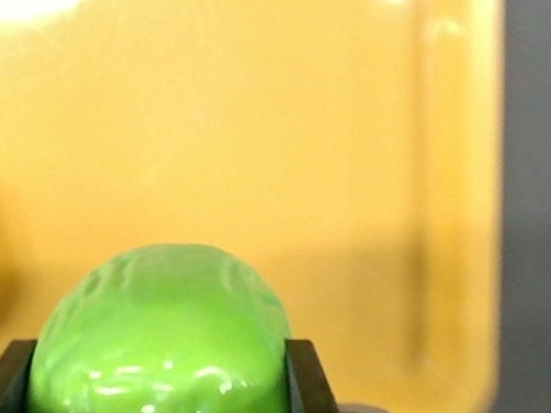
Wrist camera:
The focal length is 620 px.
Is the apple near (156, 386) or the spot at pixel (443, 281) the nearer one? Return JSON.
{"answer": "apple near (156, 386)"}
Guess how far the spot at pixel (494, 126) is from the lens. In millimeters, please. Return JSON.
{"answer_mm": 306}
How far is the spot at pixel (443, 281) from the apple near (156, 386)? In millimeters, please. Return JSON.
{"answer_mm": 230}
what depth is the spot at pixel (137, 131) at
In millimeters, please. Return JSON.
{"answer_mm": 306}
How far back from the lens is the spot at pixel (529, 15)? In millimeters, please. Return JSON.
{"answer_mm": 327}
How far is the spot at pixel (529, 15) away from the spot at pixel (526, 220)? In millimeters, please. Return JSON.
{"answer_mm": 106}
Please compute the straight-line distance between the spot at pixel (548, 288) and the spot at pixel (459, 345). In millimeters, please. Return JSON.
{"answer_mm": 66}
